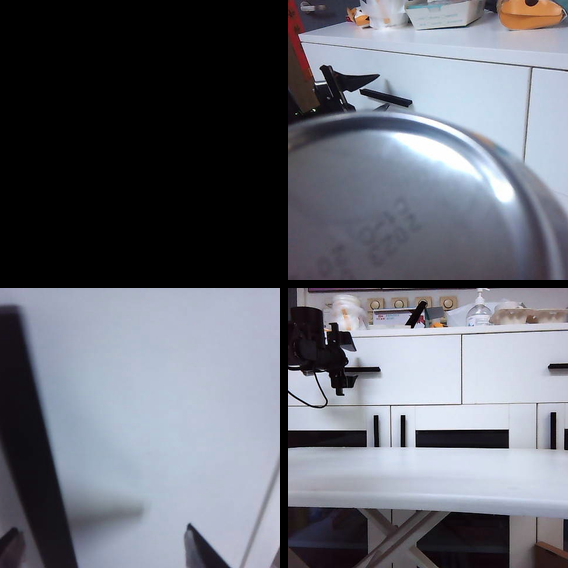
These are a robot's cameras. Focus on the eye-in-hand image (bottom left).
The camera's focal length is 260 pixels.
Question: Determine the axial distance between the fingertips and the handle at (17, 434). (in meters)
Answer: 0.013 meters

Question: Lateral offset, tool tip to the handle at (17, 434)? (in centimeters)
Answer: 2.8 centimeters left

